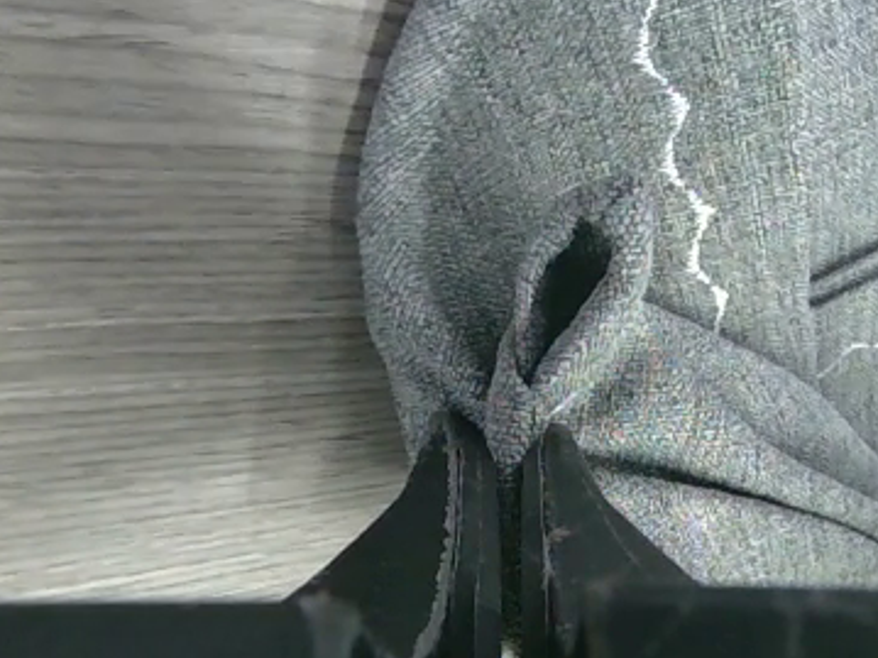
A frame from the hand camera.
the cloth at (827, 57) lateral position vs fingertips = Right: 61 millimeters
tool tip to the cloth at (827, 57) along axis = 73 millimeters
